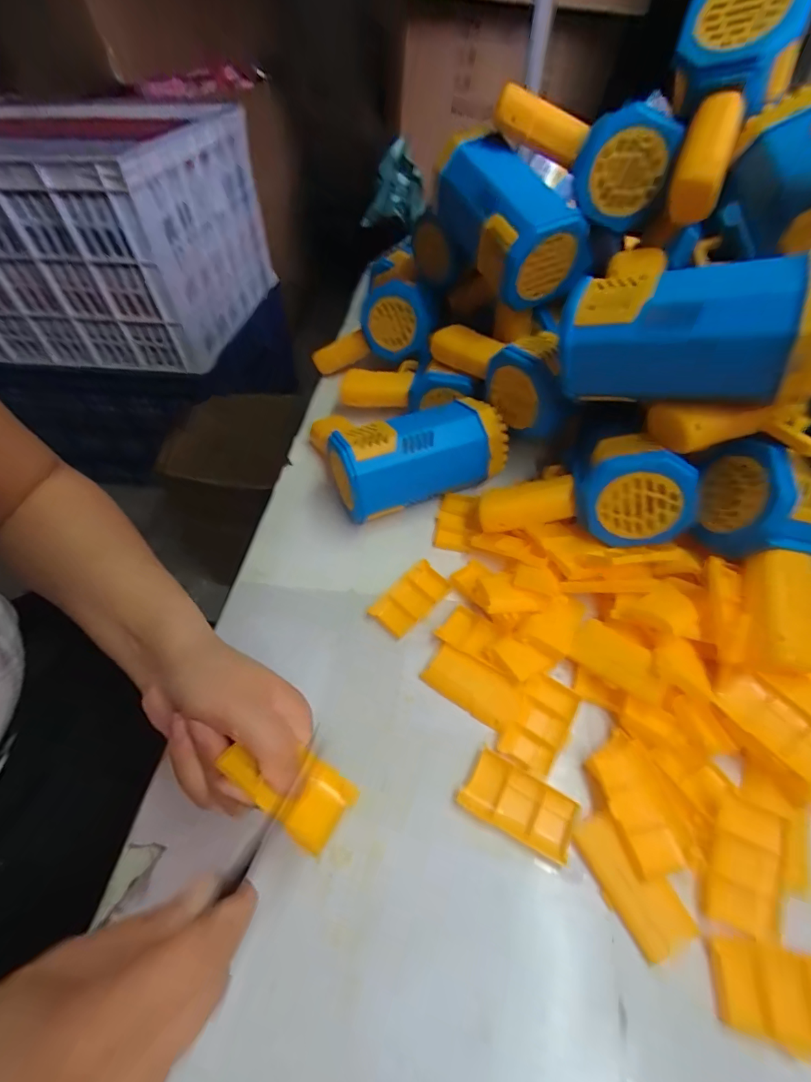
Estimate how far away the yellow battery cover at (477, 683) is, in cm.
31.2
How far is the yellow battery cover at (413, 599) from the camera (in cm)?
35.7
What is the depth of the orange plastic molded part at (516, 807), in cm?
26.6
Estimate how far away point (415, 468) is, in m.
0.371
